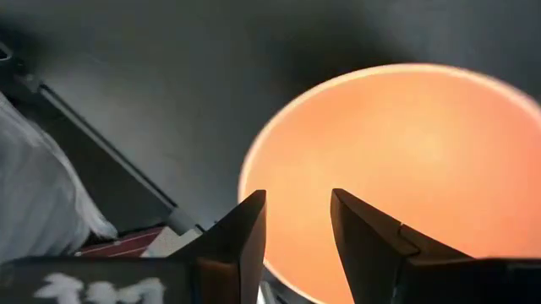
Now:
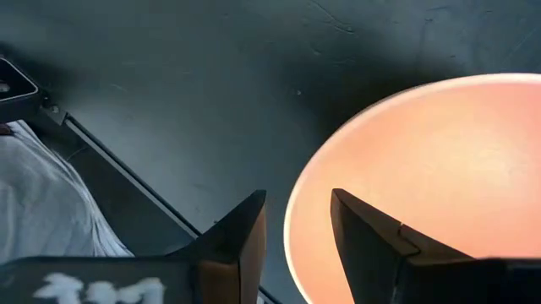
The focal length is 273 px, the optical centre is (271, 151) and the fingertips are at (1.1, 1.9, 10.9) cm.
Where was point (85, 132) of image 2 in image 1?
[62, 101]
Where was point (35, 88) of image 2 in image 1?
[6, 54]
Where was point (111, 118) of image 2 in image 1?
[87, 89]
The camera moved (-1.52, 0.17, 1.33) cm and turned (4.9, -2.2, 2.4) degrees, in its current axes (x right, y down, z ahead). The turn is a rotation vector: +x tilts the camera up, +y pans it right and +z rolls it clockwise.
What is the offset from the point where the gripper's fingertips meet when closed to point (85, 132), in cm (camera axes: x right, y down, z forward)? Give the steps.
Match in image 1: (62, 101)
Lens distortion: small
Without the rotation = (62, 101) rotated by (-4.9, 2.2, -2.4) degrees = (79, 134)
Shift in x = 79 - 85 = -6 px, too small to triangulate
Estimated depth ≈ 24.4 cm
Right of the camera ≈ -16.8 cm
Down from the camera ≈ -1.8 cm
Offset = (right, down, depth) - fingertips = (-16.8, -1.8, 24.4) - (1.1, 1.9, 10.9) = (-17.9, -3.7, 13.5) cm
Between the fingers? no
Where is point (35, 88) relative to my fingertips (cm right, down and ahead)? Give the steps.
Match in image 1: (6, 54)
Lens distortion: small
Without the rotation = (6, 54) rotated by (-4.9, 2.2, -2.4) degrees = (28, 93)
Shift in x = 28 - 35 = -7 px, too small to triangulate
Estimated depth ≈ 22.5 cm
Right of the camera ≈ -19.8 cm
Down from the camera ≈ -5.3 cm
Offset = (right, down, depth) - fingertips = (-19.8, -5.3, 22.5) - (1.1, 1.9, 10.9) = (-20.9, -7.2, 11.6) cm
Between the fingers? no
